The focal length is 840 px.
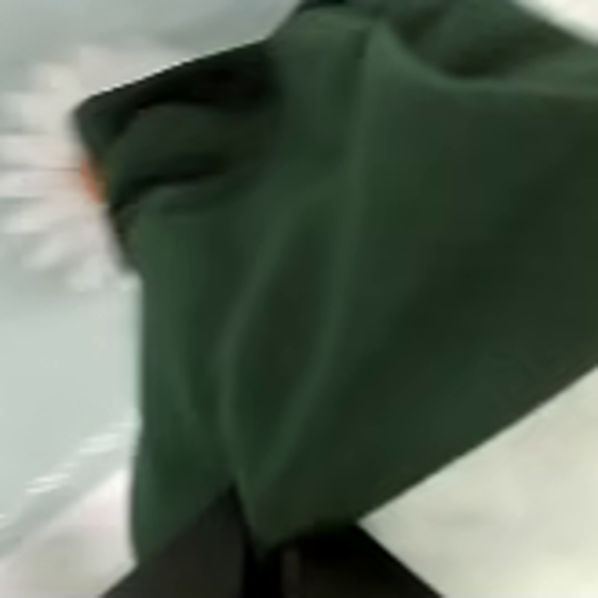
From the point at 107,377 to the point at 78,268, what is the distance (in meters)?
0.060

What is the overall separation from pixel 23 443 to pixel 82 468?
34 millimetres

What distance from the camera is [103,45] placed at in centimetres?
41.6

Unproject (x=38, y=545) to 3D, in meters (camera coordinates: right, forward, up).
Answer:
(-0.141, 0.441, -0.133)

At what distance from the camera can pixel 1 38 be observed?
41.8 cm

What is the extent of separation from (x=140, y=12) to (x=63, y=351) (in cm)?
17.6

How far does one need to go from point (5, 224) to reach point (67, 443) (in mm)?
119

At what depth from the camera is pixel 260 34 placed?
0.423 m

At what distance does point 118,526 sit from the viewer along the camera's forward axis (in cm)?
44.2

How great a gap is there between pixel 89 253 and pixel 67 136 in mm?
59

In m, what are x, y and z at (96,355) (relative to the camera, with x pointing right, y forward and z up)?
(-0.106, 0.434, -0.030)

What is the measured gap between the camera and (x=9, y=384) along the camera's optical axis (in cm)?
43.4

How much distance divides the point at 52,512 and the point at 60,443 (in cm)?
3.9

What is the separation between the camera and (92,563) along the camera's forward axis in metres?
0.443

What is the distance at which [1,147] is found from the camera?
419 mm

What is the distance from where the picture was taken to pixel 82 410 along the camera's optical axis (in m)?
0.438

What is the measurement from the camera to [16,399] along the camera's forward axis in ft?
1.428

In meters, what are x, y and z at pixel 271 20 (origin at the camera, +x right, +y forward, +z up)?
(-0.014, 0.423, 0.139)
